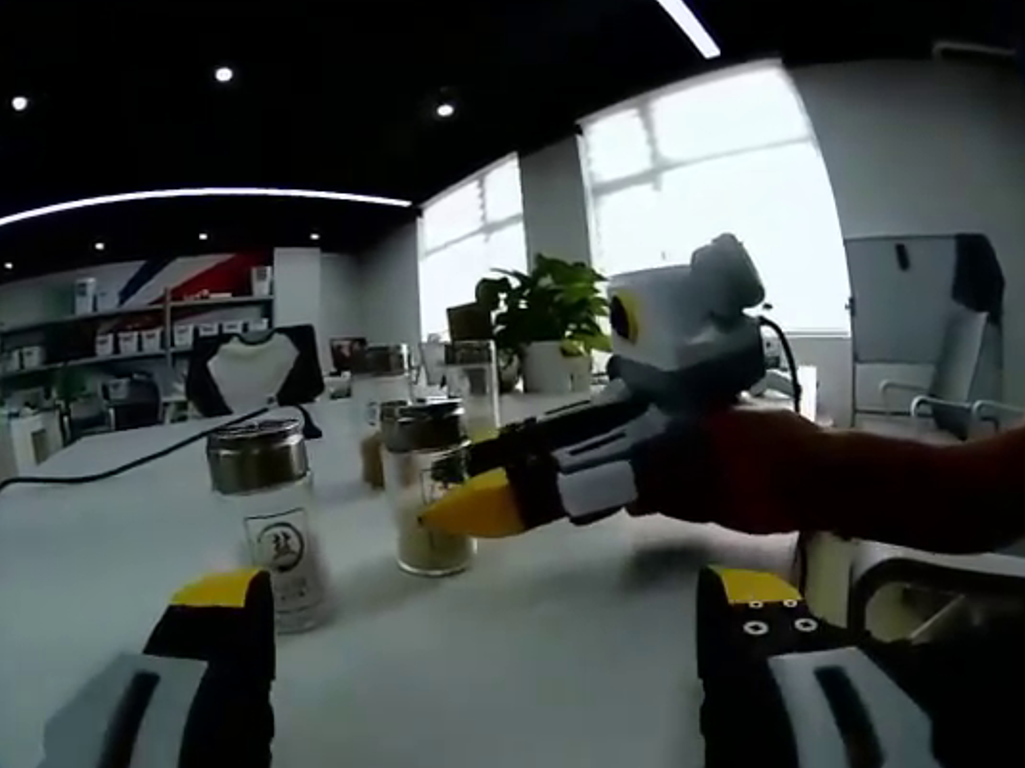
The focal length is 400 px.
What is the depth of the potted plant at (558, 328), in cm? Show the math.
Real span ≈ 29.4 cm
Endpoints: (531, 270), (578, 371)
Apparent span = √((578 - 531)² + (371 - 270)²) = 111 px
Distance = focal length × real span / apparent span = 400 × 29.4 / 111 = 105.9 cm
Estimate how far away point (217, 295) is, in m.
3.94
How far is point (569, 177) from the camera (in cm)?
267.5
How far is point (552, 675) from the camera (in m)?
0.12
